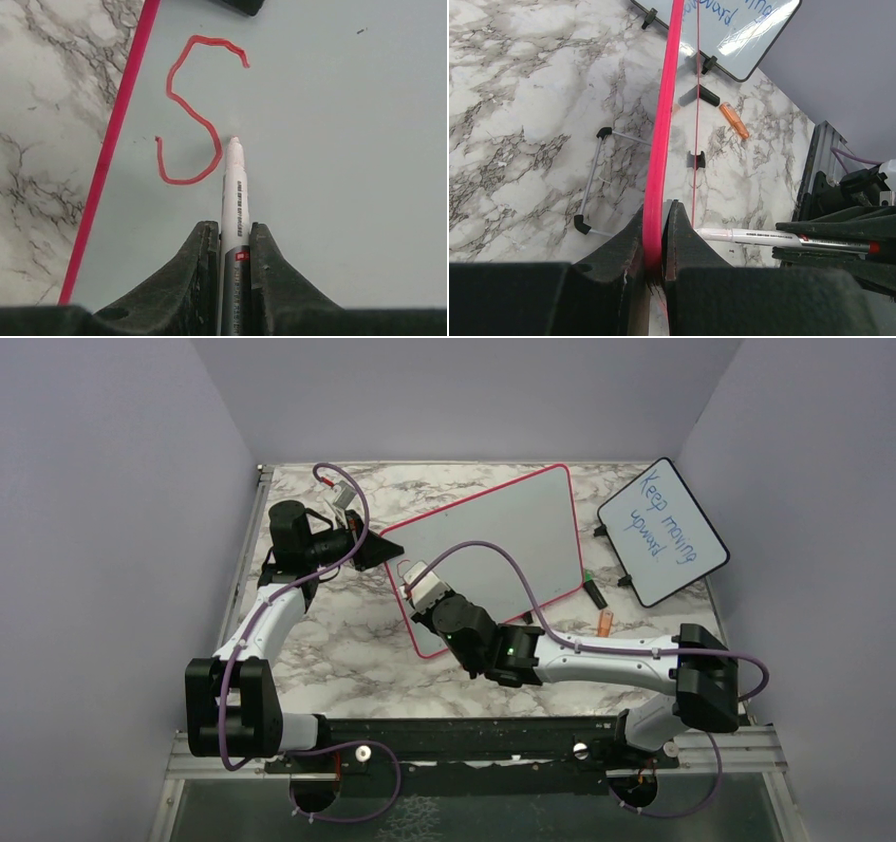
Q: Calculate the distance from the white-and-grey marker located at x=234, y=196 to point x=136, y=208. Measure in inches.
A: I'd say 3.4 inches.
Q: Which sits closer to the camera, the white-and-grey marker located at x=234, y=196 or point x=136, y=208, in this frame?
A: The white-and-grey marker located at x=234, y=196 is closest.
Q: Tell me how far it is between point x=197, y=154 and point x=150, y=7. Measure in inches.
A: Roughly 2.8 inches.
